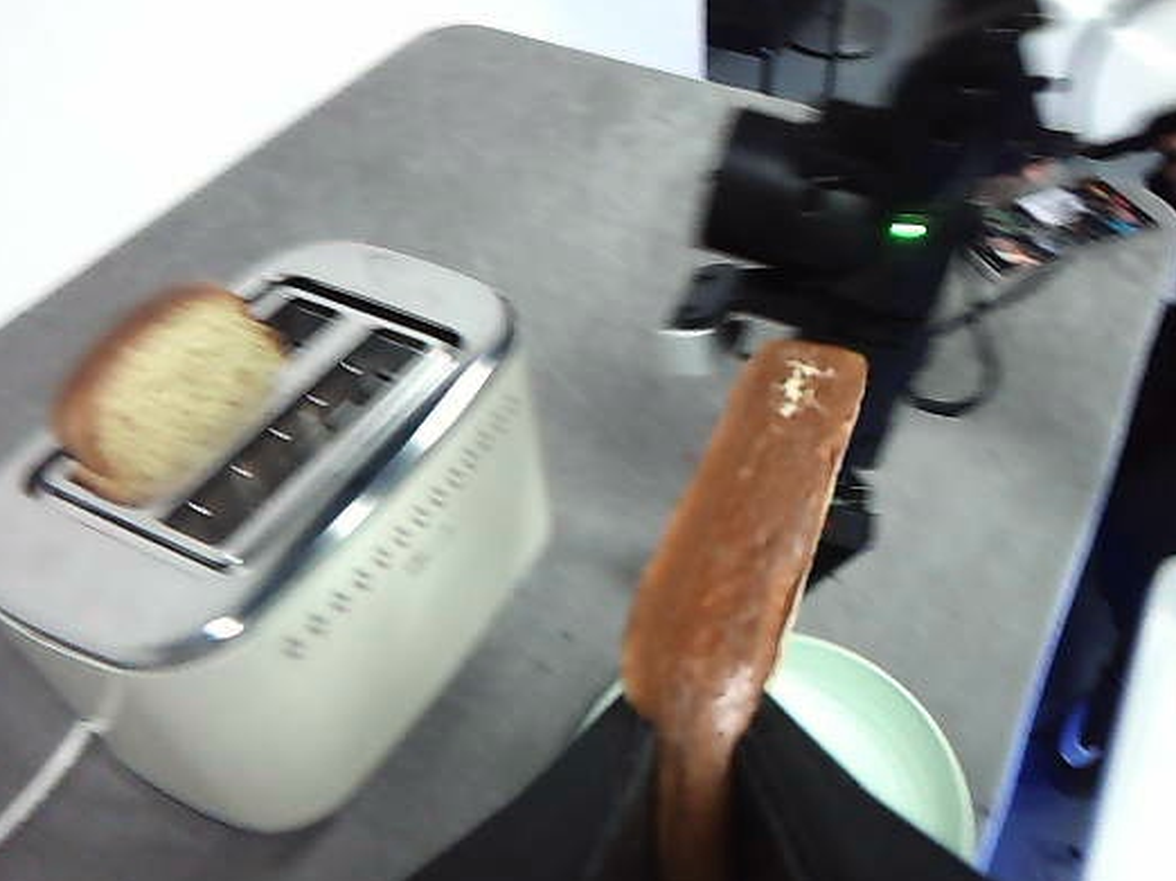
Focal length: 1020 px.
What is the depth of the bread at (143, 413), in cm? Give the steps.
True span ~ 10.2 cm
Edge pixels: (78, 479), (247, 310)
Span in pixels = sqrt((247 - 78)**2 + (479 - 310)**2) = 239 px
Distance = focal length * true span / span in pixels = 1020 * 10.2 / 239 = 43.5 cm
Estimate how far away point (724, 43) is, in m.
2.06
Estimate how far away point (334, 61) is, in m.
1.01
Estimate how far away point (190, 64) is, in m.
0.86
